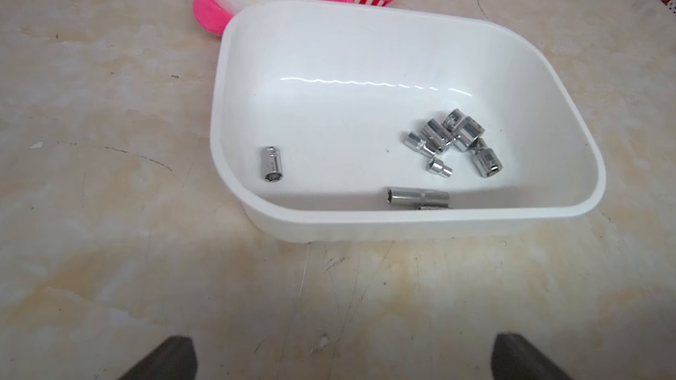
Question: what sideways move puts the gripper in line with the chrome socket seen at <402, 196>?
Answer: 1.8 in right

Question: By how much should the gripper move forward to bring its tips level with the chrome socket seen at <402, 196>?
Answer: 5.5 in

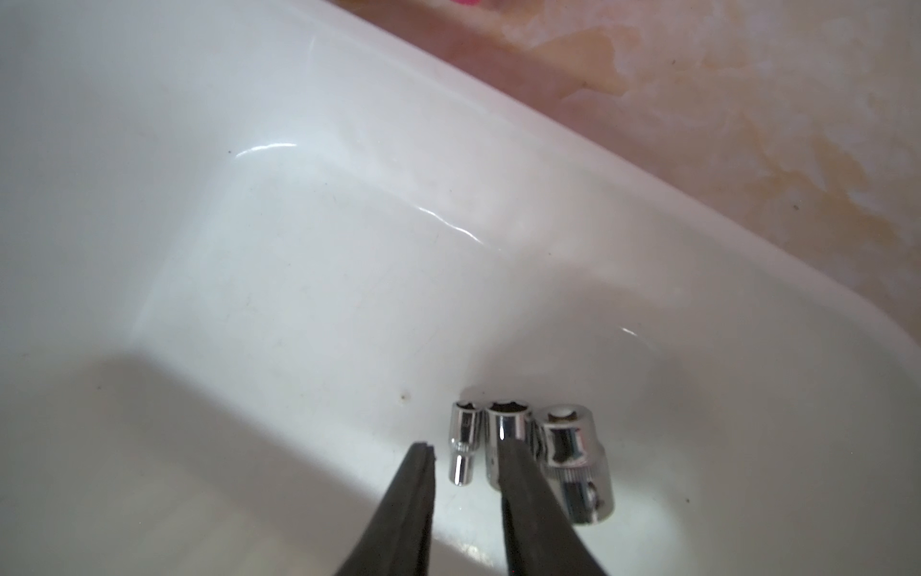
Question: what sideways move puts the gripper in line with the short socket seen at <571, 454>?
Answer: 1.4 in right

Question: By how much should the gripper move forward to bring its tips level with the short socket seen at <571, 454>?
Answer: 0.4 in

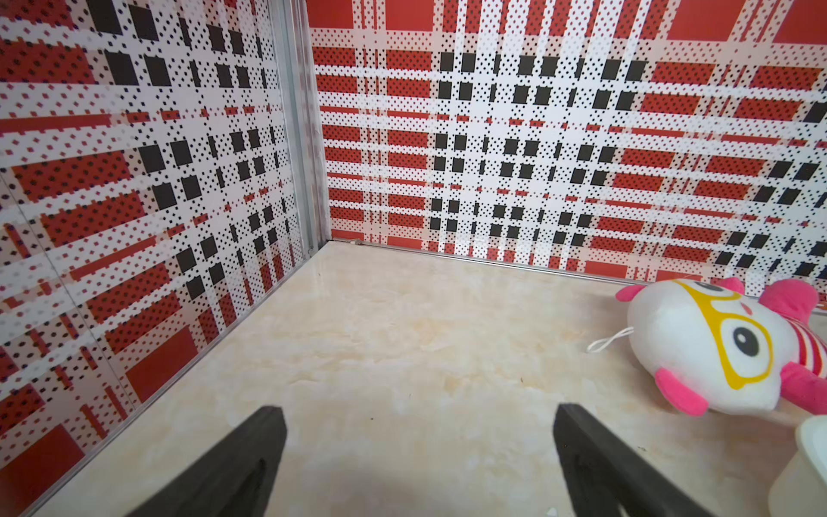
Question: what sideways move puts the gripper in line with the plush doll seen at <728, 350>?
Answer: 10.1 in right

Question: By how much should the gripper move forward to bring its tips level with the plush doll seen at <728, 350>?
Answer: 4.6 in

